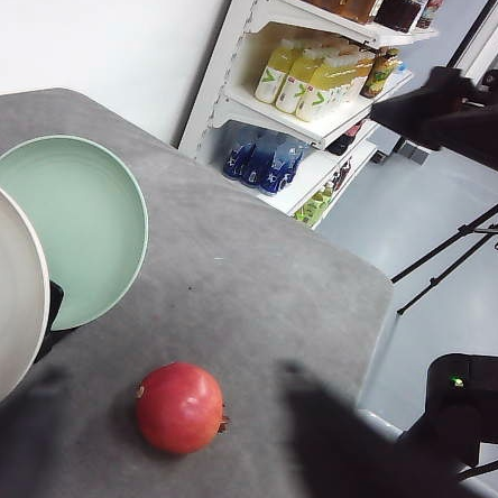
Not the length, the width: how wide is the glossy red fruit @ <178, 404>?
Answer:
Just about 81mm.
